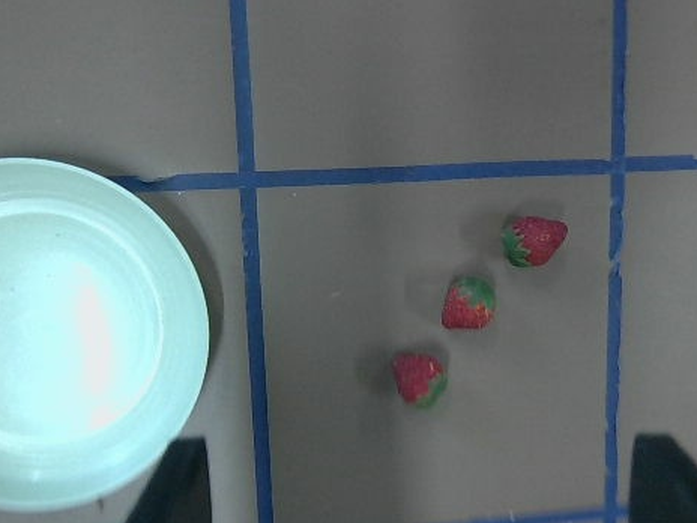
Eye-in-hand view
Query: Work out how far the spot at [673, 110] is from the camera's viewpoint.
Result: 45.6 centimetres.
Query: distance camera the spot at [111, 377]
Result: 42.3 centimetres.
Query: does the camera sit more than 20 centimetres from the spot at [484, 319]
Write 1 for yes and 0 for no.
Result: 1
